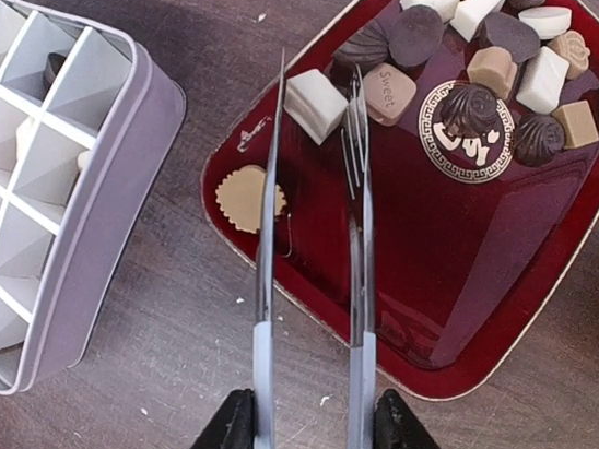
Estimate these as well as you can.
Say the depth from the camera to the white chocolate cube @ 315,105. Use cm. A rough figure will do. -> 15
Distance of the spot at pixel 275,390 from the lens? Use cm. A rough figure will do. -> 18
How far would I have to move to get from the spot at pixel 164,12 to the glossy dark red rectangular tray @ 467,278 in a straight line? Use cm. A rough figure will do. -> 23
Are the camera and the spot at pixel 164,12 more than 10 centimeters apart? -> yes
